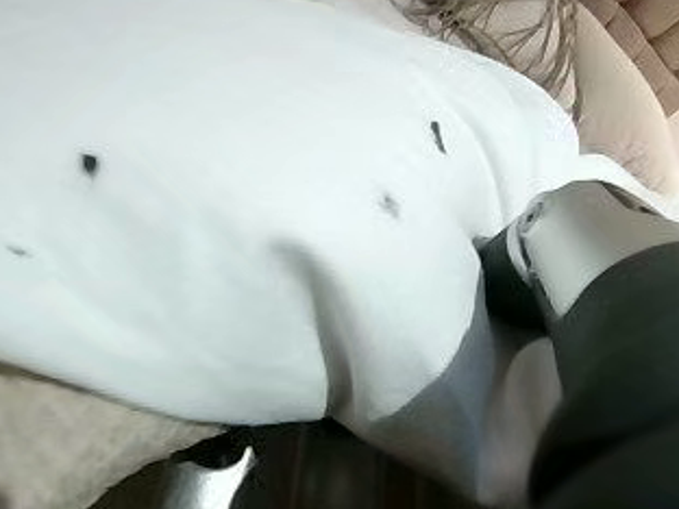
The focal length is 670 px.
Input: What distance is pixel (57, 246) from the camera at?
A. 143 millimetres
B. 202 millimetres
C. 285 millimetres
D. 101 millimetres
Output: D.
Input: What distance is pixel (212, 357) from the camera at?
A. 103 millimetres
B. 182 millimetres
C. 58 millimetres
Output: A.
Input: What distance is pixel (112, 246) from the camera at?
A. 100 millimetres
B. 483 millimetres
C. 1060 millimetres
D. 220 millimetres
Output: A.
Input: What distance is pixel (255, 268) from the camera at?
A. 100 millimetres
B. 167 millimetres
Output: A.
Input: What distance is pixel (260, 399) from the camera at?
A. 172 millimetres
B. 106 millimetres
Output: B.
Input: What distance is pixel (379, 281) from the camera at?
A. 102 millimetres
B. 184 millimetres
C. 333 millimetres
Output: A.
